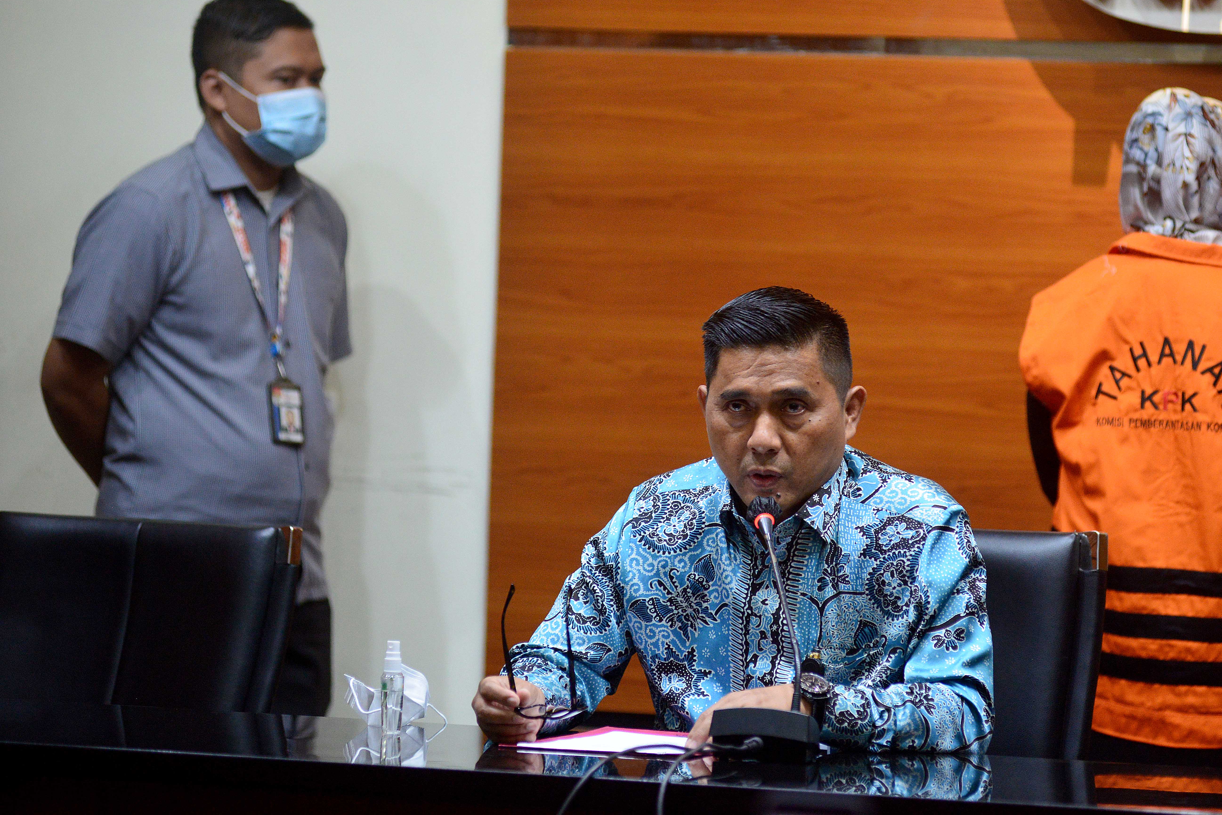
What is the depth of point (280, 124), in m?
9.493
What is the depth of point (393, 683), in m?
7.087
